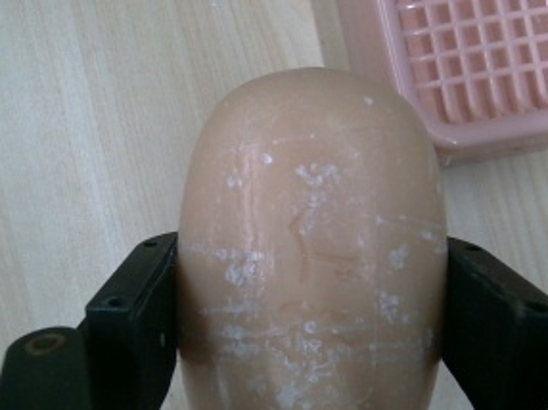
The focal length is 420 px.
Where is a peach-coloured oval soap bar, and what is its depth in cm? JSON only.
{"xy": [311, 267], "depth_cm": 6.9}
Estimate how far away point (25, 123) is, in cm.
16.0
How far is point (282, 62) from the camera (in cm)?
16.3
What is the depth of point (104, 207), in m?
0.160
